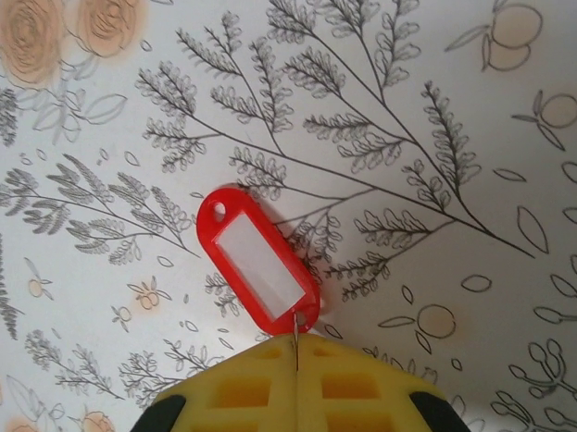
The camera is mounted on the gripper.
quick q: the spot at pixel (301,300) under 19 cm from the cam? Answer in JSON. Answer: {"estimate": true}
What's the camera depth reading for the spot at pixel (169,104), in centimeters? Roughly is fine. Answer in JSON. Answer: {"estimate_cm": 11}
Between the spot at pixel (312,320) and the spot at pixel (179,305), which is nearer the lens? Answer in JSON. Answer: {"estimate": "spot at pixel (312,320)"}
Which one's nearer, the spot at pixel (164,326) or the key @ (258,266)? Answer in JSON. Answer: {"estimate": "key @ (258,266)"}
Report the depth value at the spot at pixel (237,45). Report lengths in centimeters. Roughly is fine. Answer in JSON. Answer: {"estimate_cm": 10}
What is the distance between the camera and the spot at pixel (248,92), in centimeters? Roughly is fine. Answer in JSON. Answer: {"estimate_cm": 10}
